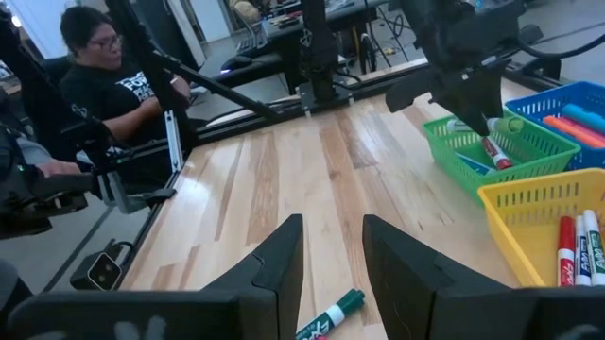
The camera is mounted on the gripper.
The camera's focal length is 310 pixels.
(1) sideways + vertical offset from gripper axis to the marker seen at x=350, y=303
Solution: Right by 3.5 cm / down by 17.0 cm.
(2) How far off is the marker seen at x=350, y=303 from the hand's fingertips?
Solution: About 22.2 cm.
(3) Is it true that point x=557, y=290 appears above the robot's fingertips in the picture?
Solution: No.
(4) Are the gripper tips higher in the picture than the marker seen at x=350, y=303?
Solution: Yes.
